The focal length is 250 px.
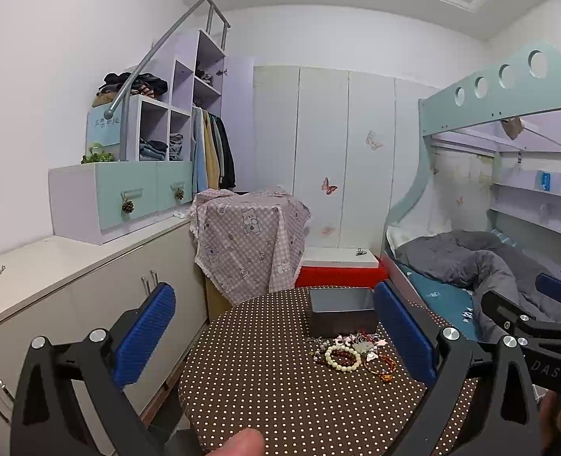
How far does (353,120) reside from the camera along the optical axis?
1.719 metres

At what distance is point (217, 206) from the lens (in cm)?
124.1

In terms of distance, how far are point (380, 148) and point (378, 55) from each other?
32.52 inches

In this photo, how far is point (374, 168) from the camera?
1.790 meters

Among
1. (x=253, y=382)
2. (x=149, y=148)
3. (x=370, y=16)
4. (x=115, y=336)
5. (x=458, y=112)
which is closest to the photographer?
(x=115, y=336)

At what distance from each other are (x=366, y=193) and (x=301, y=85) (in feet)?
3.278

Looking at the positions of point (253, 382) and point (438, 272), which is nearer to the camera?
point (253, 382)

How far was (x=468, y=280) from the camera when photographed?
3.510 feet

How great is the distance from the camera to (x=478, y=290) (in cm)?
92.7

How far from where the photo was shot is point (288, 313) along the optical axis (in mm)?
550

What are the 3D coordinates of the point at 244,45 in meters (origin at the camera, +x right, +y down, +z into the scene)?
(-0.297, -1.530, 1.640)

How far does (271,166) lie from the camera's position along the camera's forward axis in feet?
6.136

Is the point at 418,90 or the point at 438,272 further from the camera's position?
the point at 418,90

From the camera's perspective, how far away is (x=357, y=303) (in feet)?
1.526

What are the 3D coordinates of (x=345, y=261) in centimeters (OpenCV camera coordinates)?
(46.0, 23.5, 168.5)

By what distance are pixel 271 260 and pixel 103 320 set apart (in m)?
0.840

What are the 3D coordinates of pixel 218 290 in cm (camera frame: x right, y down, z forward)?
(-35.2, 36.5, 135.6)

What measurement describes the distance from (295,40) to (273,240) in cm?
164.6

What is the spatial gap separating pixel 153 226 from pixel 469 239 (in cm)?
199.0

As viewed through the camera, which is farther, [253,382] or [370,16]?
[370,16]

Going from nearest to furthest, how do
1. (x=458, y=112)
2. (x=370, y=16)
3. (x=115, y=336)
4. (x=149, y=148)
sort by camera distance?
(x=115, y=336), (x=149, y=148), (x=458, y=112), (x=370, y=16)

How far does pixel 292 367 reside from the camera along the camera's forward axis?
377 mm

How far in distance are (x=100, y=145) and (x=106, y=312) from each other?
2.374 feet
